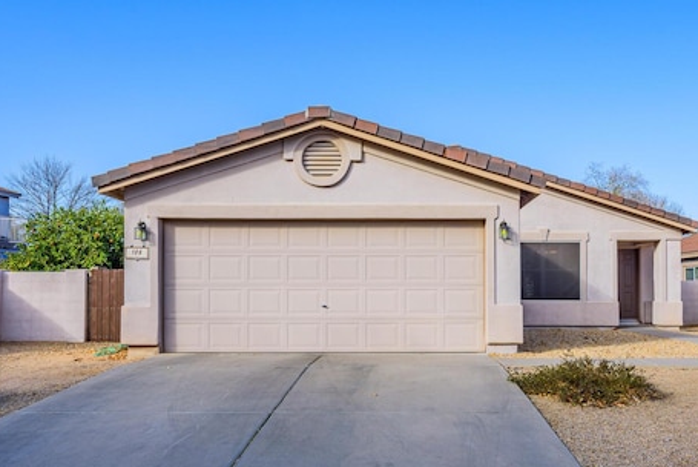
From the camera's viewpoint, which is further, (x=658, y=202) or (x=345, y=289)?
(x=658, y=202)

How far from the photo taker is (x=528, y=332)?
1546 cm

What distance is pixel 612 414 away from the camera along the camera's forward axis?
7.44 m

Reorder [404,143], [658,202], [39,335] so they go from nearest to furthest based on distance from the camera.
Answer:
[404,143]
[39,335]
[658,202]

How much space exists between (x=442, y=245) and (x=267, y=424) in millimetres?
5525

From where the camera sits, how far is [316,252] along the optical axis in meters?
11.8

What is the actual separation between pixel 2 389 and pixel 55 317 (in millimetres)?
5460

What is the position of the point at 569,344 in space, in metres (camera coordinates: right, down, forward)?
(4.34, 2.19, 13.08)

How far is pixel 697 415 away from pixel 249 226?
24.6 feet

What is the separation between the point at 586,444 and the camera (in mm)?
6366

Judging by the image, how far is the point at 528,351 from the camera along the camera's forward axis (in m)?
12.1

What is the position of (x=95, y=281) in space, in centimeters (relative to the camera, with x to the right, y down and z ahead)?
(-528, 101, 1433)

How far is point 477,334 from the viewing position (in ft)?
38.1

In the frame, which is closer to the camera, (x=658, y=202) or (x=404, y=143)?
(x=404, y=143)

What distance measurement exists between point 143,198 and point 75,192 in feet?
118

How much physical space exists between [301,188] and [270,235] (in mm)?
991

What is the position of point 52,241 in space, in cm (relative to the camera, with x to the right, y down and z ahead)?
(-678, 20, 1576)

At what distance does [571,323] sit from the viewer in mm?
17086

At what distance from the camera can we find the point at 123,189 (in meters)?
11.8

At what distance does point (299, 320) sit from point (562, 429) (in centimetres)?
572

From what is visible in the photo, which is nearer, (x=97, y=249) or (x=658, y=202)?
(x=97, y=249)

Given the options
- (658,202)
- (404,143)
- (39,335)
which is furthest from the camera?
(658,202)

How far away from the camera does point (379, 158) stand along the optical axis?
11700 millimetres
